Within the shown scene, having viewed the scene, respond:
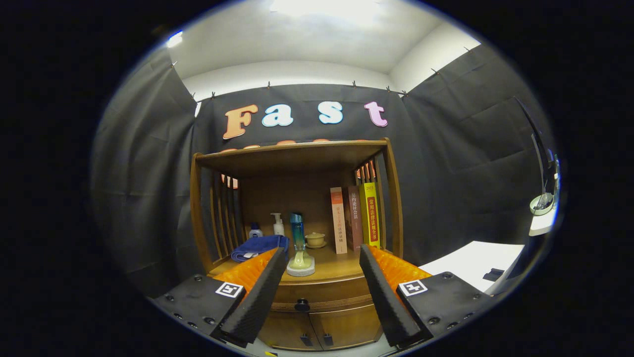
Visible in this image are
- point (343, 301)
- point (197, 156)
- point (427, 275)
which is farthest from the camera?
point (197, 156)

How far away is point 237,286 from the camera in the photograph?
0.064 meters

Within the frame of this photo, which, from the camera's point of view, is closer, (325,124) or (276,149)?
(276,149)

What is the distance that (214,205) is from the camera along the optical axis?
48.5 centimetres

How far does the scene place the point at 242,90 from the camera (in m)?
1.252

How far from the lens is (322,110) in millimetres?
1232

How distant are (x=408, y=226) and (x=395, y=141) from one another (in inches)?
31.18

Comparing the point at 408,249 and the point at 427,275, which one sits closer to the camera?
the point at 427,275

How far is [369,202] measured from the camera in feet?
1.738

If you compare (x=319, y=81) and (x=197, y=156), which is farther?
(x=319, y=81)

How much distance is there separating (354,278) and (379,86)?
6.739ft

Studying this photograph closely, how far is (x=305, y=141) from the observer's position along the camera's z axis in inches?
45.18

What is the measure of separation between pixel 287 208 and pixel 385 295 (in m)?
0.717

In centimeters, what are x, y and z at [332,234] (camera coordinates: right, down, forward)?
(5.2, 27.2, 74.2)

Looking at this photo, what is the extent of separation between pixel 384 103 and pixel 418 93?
0.437 meters

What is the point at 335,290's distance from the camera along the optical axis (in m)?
0.344

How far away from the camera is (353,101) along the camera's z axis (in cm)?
129.3

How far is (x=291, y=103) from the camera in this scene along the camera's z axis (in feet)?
4.048

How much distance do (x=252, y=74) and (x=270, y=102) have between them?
2.681ft

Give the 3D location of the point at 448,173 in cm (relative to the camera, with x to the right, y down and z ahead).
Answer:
(98.9, -10.1, 97.8)

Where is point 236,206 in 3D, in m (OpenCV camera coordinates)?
(-0.403, 0.116, 0.686)

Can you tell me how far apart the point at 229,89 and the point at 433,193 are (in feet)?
7.827

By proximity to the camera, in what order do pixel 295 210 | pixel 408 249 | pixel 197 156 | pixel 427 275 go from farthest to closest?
pixel 408 249
pixel 295 210
pixel 197 156
pixel 427 275
